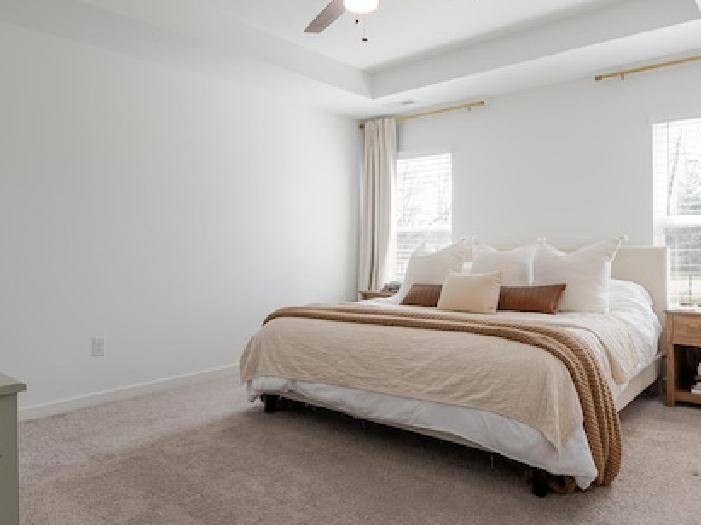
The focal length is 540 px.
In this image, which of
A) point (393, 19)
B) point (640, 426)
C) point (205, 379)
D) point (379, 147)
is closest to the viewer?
point (640, 426)

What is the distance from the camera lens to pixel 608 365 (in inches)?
104

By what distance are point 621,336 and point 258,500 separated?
6.86 feet

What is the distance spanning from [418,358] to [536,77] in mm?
2887

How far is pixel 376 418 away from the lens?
2808mm

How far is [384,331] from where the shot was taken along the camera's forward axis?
288 cm

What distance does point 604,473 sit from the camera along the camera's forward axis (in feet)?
7.58

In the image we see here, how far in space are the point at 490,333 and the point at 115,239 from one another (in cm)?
280

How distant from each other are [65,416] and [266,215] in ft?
7.34

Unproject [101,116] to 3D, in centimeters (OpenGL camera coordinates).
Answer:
(-175, 103, -389)

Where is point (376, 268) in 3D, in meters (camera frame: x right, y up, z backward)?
(0.28, -0.06, -5.60)

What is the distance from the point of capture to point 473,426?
2406mm

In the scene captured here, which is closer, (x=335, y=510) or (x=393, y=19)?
(x=335, y=510)

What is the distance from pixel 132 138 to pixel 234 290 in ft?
4.83

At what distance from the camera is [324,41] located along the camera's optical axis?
4254 millimetres

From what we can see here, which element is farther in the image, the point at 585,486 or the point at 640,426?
the point at 640,426

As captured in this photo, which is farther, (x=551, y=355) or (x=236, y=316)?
(x=236, y=316)

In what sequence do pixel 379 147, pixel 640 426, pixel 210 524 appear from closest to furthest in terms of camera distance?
pixel 210 524, pixel 640 426, pixel 379 147

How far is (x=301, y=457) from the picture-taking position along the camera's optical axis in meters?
2.77

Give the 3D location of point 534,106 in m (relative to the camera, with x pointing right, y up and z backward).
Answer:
(1.62, 1.37, -4.60)

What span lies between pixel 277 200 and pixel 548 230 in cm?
246

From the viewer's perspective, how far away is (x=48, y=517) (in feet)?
7.41

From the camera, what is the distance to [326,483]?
8.09ft
